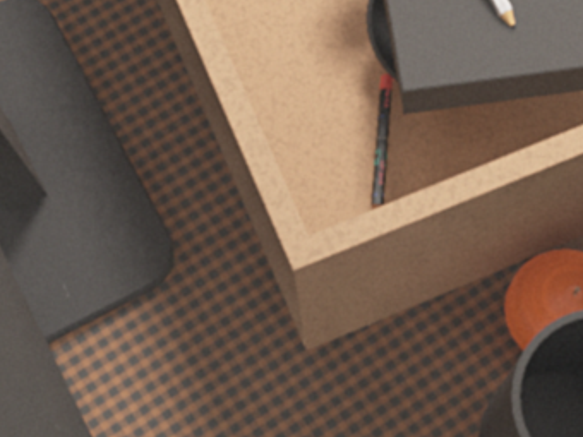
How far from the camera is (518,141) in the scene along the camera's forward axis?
28.40 inches

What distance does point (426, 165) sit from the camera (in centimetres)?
71.9

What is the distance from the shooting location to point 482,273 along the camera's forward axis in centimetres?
68.7

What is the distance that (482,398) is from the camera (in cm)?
67.5

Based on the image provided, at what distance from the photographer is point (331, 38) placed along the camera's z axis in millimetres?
750
